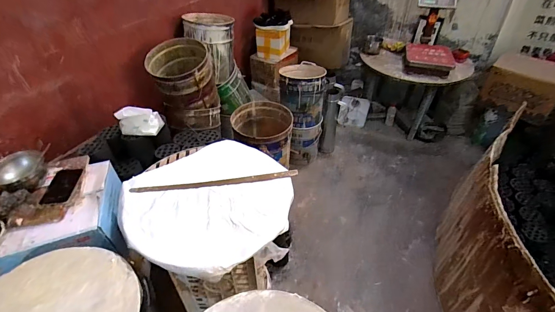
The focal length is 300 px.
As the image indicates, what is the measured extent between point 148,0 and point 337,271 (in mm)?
1562

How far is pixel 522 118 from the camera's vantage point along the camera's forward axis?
64.29 inches

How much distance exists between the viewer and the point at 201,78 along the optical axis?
1.37 meters

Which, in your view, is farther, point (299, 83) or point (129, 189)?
point (299, 83)

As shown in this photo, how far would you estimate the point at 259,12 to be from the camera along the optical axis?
1991 millimetres

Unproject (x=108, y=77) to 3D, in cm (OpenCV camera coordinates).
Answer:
(-74.4, -34.6, 133.4)

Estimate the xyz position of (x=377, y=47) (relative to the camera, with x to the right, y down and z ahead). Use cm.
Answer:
(64.5, -70.0, 194.9)

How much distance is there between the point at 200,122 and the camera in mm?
1534

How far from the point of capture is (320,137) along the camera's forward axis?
2.03 meters

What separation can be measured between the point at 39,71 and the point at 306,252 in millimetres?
1424

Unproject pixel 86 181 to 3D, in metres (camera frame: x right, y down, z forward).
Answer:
(-0.600, 0.079, 0.949)

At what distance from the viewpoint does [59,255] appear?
2.254 feet

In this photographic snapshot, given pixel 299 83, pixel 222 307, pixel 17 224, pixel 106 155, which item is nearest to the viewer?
pixel 222 307

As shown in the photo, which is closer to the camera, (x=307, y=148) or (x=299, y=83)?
(x=299, y=83)

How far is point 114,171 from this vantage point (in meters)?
1.07

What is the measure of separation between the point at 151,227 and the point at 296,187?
120.7 centimetres

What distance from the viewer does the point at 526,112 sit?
5.249 feet

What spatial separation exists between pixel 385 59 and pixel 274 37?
0.73m

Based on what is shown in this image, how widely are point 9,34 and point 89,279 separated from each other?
0.90 meters

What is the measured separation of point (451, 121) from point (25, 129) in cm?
232.7

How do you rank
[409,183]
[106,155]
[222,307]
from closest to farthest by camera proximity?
[222,307] < [106,155] < [409,183]

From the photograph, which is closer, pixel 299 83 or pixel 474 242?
pixel 474 242

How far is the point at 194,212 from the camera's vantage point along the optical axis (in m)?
0.84
